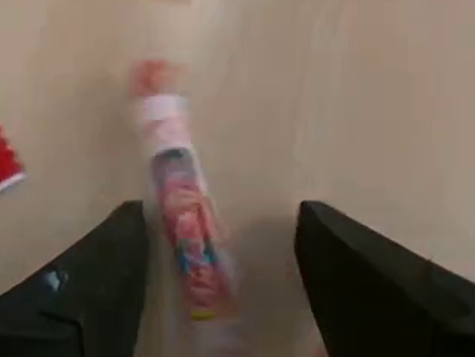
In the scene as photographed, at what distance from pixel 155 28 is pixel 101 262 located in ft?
0.253

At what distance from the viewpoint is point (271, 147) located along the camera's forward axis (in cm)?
12.1

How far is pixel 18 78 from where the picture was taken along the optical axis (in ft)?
0.392

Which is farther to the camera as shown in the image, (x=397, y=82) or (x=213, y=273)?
(x=397, y=82)

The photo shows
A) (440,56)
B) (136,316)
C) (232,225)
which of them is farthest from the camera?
(440,56)

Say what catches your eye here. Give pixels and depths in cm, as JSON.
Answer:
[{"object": "thin pinkish-red stick candy", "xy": [189, 232], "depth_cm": 11.0}]

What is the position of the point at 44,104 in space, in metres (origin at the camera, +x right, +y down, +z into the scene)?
(-0.050, -0.019, 0.118)

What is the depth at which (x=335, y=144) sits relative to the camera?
0.403 ft

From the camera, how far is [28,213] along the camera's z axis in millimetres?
109

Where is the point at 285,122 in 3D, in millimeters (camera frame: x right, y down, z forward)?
(12, -14, 123)

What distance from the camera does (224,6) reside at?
13.3cm

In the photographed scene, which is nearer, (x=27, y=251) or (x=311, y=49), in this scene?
(x=27, y=251)

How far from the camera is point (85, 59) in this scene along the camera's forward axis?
0.404 feet

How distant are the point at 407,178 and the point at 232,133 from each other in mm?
44

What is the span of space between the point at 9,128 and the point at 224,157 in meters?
0.054

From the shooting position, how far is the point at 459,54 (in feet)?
0.444

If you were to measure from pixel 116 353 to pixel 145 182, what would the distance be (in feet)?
0.154

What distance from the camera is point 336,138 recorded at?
0.123m
